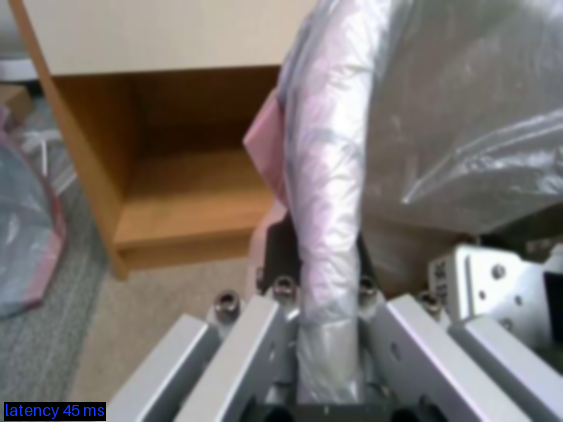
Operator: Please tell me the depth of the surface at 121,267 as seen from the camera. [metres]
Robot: 0.489
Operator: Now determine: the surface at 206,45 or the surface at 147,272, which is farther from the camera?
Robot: surface at 147,272
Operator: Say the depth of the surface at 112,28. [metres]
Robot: 0.312
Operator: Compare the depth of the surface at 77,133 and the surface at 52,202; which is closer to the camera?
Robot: surface at 77,133
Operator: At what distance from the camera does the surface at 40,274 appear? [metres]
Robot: 0.462
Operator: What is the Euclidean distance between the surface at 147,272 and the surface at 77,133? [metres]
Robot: 0.210
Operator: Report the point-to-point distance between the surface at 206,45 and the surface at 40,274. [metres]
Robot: 0.395
